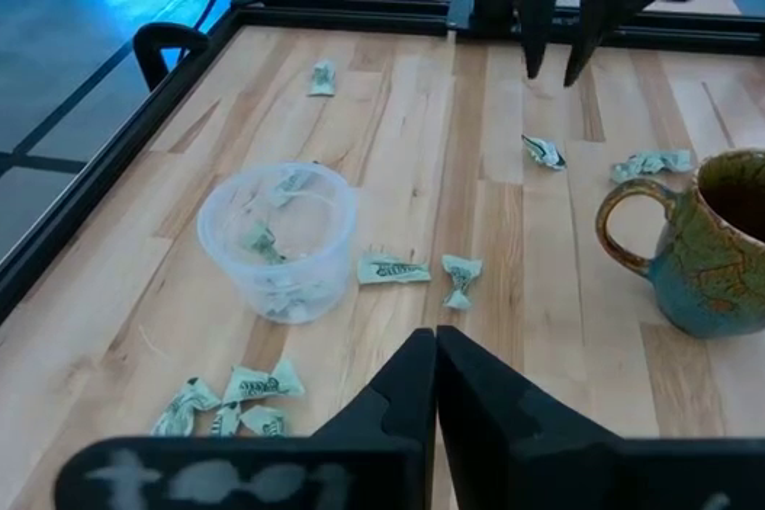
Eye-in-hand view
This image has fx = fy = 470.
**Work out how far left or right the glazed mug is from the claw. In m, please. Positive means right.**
+0.191

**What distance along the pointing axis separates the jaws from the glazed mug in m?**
0.151

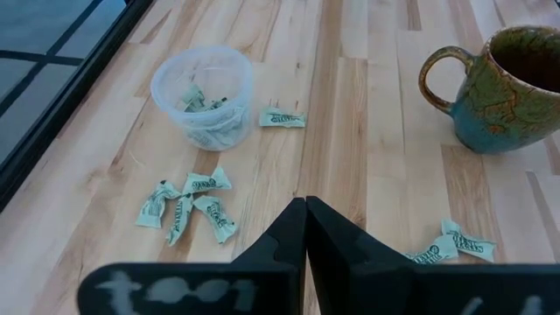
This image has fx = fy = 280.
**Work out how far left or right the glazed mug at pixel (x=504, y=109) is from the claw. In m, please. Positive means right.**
+0.195

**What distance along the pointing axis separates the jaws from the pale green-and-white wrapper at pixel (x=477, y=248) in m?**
0.127

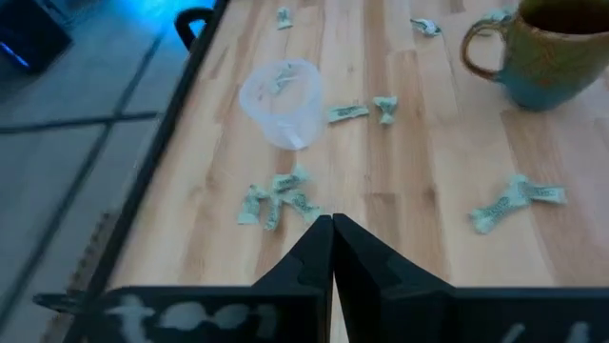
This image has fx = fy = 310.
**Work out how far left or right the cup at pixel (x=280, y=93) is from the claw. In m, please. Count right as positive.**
-0.050

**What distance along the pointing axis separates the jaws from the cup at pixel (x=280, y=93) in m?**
0.360

